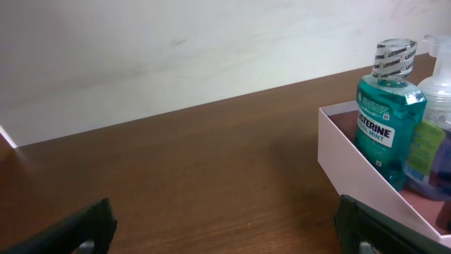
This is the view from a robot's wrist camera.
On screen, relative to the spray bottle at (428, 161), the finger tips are lower.
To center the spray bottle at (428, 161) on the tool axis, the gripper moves 21.3 centimeters right and 6.5 centimeters down.
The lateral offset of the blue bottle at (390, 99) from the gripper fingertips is 16.2 centimeters right.
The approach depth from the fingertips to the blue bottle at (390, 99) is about 14.1 centimeters.
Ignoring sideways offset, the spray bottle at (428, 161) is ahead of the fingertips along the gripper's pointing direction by 12.8 centimeters.
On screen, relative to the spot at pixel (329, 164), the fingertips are lower.
